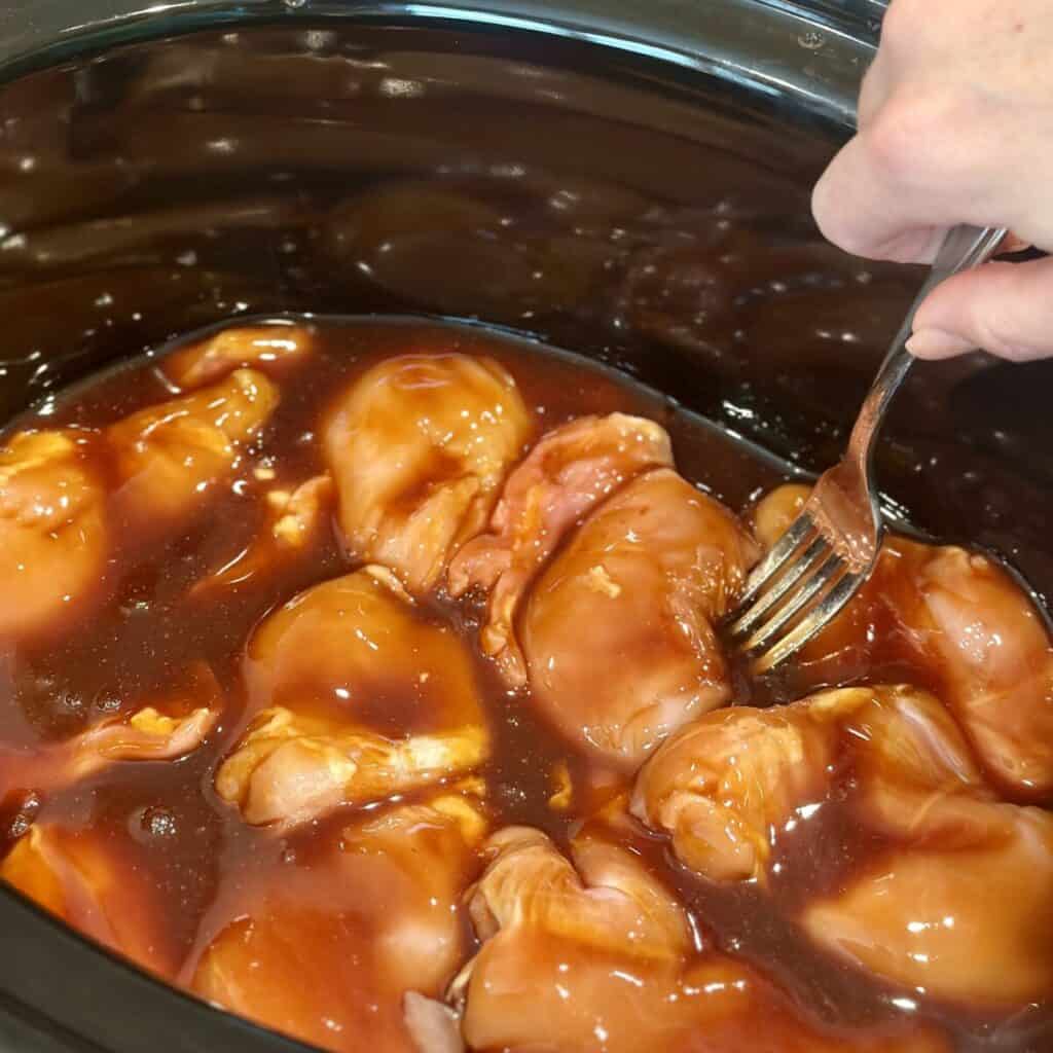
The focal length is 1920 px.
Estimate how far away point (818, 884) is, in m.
0.440
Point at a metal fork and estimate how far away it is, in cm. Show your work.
Location: (838, 505)
Opposite edges: (759, 672), (971, 226)
Size in pixels = √((971 − 759)² + (672 − 226)²) = 494 px
Real size ≈ 12.2 cm
Depth = focal length × real size / size in pixels = 1920 × 12.2 / 494 = 47.4 cm
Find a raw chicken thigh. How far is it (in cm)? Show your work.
Location: (637, 618)
Opposite edges: (583, 749), (689, 483)
Size in pixels = √((689 − 583)² + (749 − 483)²) = 286 px
Real size ≈ 7.0 cm
Depth = focal length × real size / size in pixels = 1920 × 7.0 / 286 = 47.0 cm
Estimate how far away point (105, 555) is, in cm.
48.0
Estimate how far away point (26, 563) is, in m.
0.468
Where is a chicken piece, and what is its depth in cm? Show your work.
Location: (795, 773)
Opposite edges: (630, 807), (963, 738)
Size in pixels = √((963 − 630)² + (807 − 738)²) = 340 px
Real size ≈ 7.9 cm
Depth = focal length × real size / size in pixels = 1920 × 7.9 / 340 = 44.6 cm
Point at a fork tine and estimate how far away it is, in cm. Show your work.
Location: (810, 622)
Opposite edges: (757, 672), (863, 574)
Size in pixels = √((863 − 757)² + (672 − 574)²) = 144 px
Real size ≈ 3.6 cm
Depth = focal length × real size / size in pixels = 1920 × 3.6 / 144 = 48.0 cm
